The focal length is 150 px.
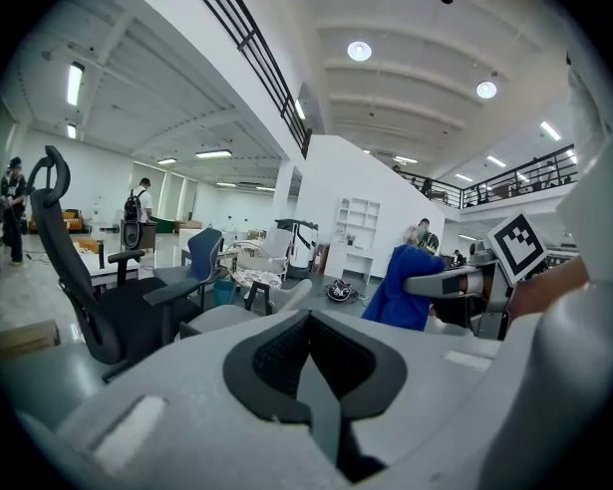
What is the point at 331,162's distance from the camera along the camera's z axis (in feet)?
11.757

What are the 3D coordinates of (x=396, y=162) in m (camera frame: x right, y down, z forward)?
(4.850, -4.402, 6.788)

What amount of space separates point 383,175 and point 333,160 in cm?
133.9

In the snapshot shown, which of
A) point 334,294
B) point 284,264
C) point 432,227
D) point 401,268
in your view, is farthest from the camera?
point 432,227

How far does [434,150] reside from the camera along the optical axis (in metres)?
5.095

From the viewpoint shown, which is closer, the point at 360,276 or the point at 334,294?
the point at 334,294

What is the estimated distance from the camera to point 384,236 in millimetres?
3445

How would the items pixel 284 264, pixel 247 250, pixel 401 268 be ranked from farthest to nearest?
1. pixel 247 250
2. pixel 284 264
3. pixel 401 268

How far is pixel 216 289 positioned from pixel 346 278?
2771 mm

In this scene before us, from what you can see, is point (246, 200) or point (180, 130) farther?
point (246, 200)

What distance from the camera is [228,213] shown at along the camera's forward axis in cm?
560.5

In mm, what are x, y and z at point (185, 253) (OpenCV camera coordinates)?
(-1408, 110, 1488)

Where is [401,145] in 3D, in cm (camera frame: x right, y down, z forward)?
(463.9, -480.6, 580.3)

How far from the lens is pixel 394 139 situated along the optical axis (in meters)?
5.532

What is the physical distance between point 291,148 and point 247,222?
12.003 ft

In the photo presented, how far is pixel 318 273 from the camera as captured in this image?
3302 mm

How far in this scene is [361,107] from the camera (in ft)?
13.699

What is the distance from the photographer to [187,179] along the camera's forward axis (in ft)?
15.617

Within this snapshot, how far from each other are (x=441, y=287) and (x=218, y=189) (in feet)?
23.003

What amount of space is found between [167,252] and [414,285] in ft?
15.013

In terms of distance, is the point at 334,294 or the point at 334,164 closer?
the point at 334,294

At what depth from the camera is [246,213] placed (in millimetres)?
5620

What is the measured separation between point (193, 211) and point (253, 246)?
15.113ft
